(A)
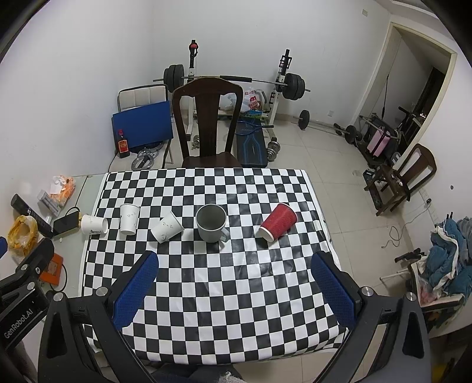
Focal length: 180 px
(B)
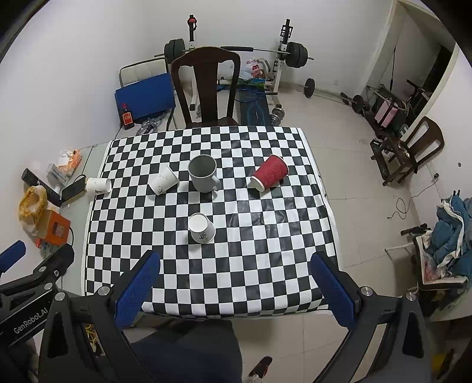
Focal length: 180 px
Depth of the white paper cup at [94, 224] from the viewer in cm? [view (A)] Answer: 44.8 cm
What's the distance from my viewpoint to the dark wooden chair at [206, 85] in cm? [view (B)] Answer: 92.6 cm
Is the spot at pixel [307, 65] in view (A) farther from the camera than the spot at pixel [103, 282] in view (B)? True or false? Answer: true
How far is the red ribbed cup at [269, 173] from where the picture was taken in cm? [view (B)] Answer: 52.5 cm
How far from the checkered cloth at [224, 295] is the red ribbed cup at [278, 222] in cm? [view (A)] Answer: 25.6 cm
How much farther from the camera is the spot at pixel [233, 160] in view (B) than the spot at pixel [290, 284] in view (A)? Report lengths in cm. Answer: 14.7 cm
